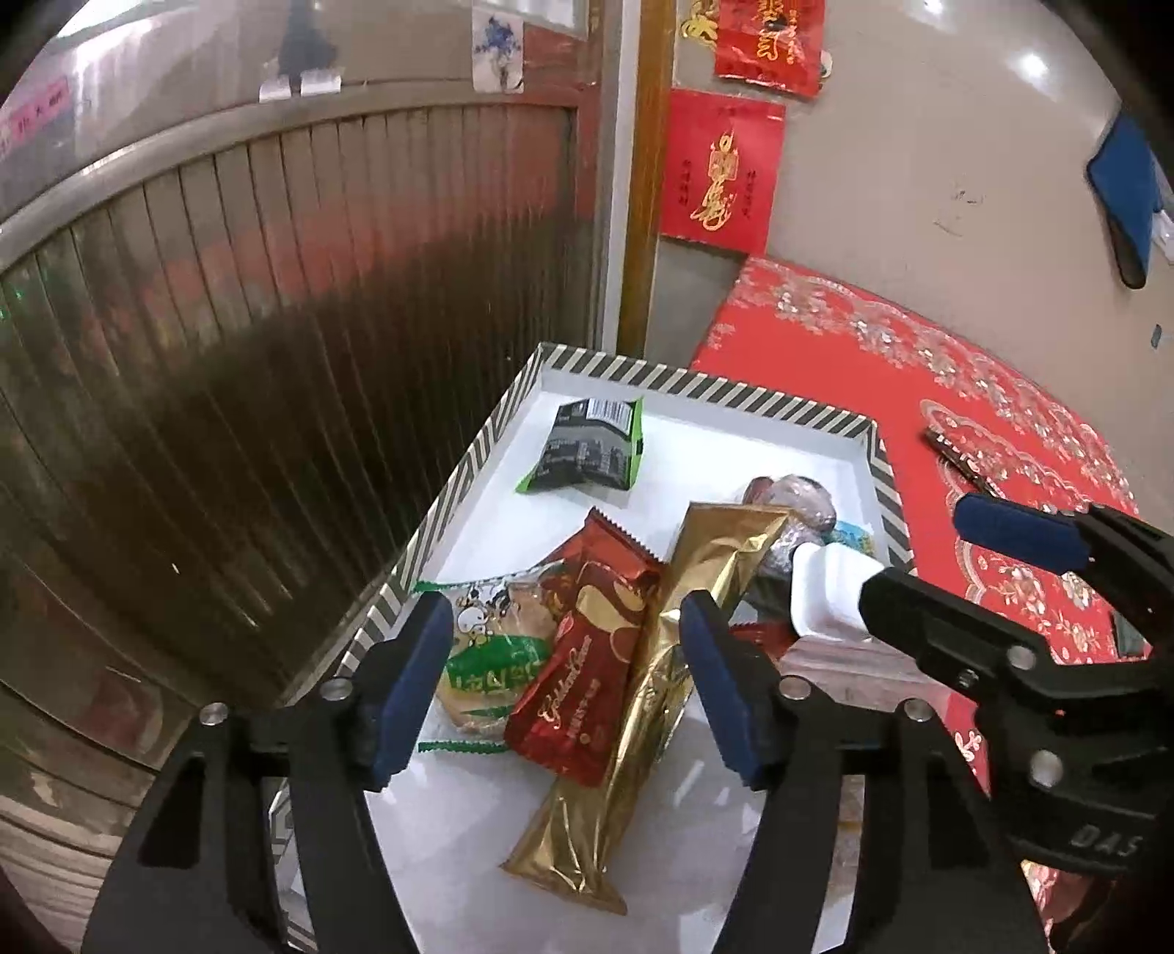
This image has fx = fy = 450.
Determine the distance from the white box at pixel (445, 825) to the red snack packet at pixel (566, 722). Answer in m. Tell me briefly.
Straight line: 0.073 m.

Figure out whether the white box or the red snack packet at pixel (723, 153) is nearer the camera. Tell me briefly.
The white box is nearer.

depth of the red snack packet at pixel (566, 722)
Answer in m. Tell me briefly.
It's 0.116 m away.

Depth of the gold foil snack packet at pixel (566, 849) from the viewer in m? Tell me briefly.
I'd estimate 0.110 m.

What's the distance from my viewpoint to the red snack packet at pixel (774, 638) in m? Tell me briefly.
Around 0.151 m.

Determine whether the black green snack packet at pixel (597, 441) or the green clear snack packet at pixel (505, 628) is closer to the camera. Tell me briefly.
It's the green clear snack packet.

